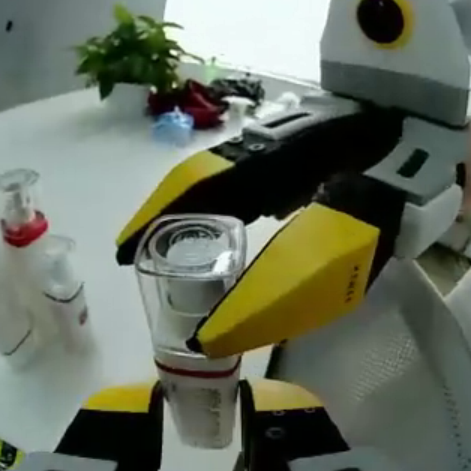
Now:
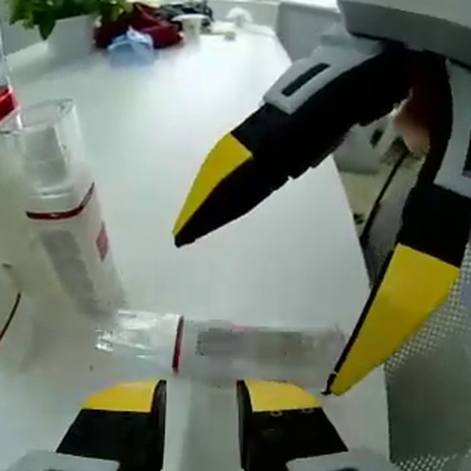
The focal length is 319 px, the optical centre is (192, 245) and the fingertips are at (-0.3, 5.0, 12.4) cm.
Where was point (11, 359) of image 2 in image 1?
[15, 363]
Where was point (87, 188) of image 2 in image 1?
[77, 287]
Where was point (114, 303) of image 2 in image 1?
[88, 348]
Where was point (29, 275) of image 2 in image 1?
[38, 319]
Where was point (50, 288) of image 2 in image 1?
[51, 329]
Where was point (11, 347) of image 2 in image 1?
[18, 356]
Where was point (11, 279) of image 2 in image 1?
[28, 319]
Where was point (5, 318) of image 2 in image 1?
[20, 338]
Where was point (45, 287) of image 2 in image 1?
[48, 328]
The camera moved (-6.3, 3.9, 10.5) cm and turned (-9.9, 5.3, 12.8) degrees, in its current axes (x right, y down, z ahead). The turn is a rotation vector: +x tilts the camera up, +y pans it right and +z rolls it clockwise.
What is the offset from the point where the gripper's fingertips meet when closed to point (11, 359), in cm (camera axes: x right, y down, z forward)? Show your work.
In image 1: (15, 363)
Lens distortion: too large to triangulate
Estimated depth ≈ 14.5 cm
Right of the camera ≈ -9.9 cm
Down from the camera ≈ 6.2 cm
Offset = (right, down, depth) - fingertips = (-9.9, 6.2, 14.5) - (-0.3, 5.0, 12.4) = (-9.6, 1.2, 2.1) cm
Would closing now pinch that exact spot? no
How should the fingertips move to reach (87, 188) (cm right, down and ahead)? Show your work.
In image 1: (77, 287)
Lens distortion: too large to triangulate
Estimated depth ≈ 13.3 cm
Right of the camera ≈ -4.6 cm
Down from the camera ≈ -2.5 cm
Offset = (right, down, depth) - fingertips = (-4.6, -2.5, 13.3) - (-0.3, 5.0, 12.4) = (-4.3, -7.5, 0.9) cm
Would closing now pinch that exact spot? no
